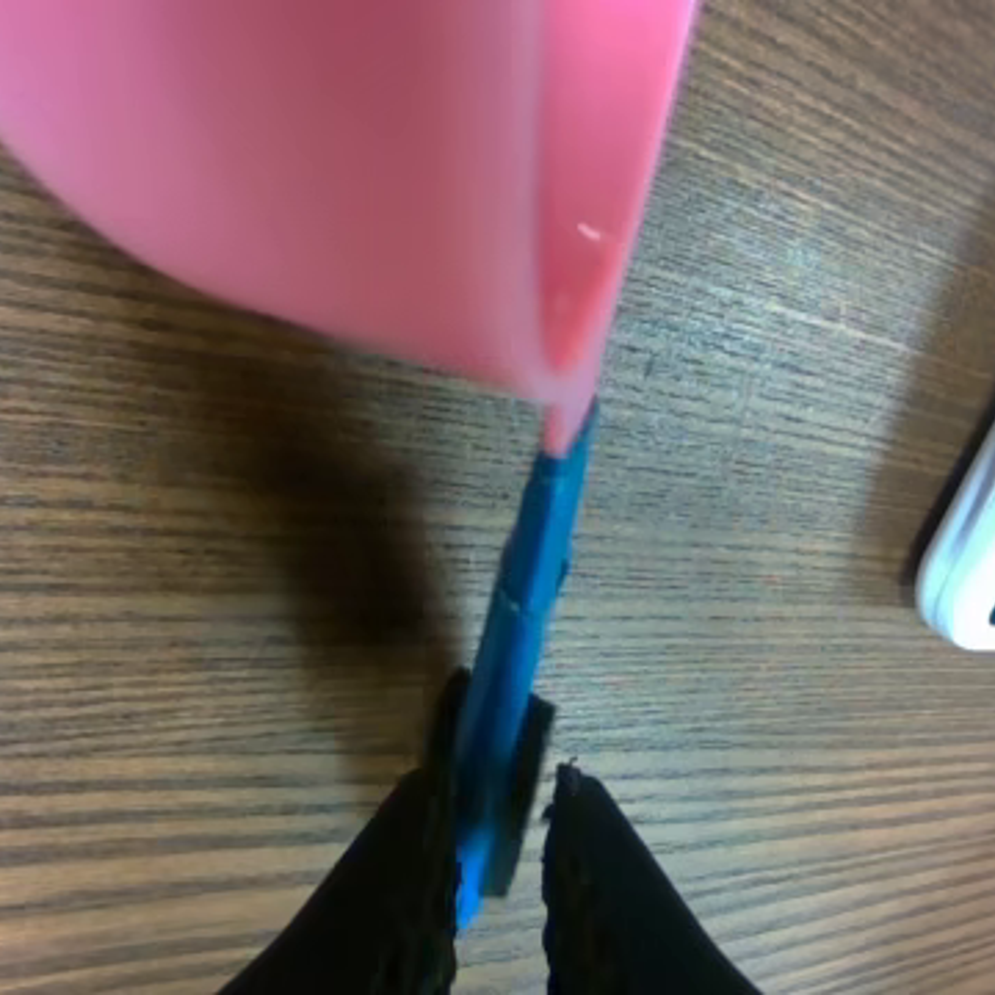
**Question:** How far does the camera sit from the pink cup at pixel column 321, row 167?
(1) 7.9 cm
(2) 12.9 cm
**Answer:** 1

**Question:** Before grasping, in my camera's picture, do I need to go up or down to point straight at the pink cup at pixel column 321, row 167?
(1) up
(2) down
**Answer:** 1

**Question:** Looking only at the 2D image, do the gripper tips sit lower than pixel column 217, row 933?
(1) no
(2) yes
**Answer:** 1

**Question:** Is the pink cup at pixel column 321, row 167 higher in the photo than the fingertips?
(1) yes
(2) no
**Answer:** 1

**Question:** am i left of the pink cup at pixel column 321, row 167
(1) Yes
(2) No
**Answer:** 2

